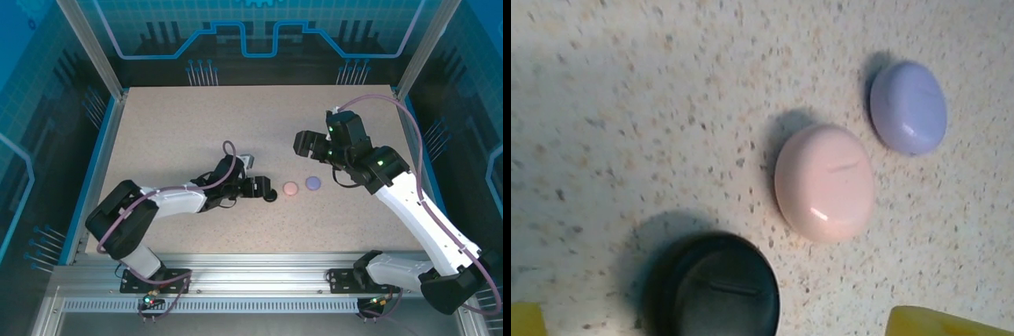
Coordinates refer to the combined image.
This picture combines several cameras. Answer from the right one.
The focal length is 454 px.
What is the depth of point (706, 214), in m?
0.17
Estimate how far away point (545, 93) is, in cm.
14.0
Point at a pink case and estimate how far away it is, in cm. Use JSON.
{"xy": [825, 181], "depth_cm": 17.7}
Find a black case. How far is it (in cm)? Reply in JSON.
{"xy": [711, 308], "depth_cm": 13.9}
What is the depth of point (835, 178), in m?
0.18
